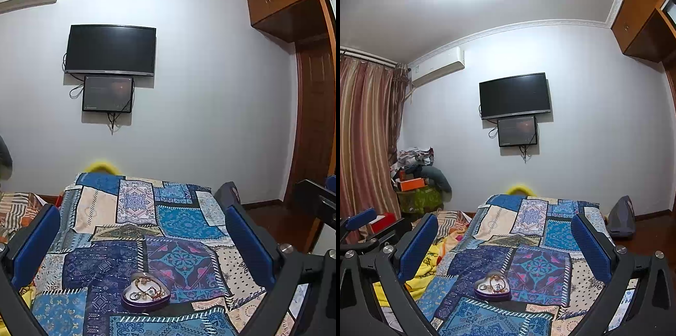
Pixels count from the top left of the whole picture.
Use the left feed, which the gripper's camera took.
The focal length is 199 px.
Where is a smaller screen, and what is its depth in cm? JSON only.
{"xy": [108, 95], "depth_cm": 149.5}
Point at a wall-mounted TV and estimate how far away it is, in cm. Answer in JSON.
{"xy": [111, 50], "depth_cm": 143.7}
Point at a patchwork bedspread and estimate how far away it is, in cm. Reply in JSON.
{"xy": [174, 219], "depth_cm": 81.0}
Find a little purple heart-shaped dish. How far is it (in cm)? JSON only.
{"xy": [146, 300], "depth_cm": 31.0}
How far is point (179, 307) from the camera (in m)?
0.314
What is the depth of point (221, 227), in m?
0.761
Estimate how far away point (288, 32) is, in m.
1.439
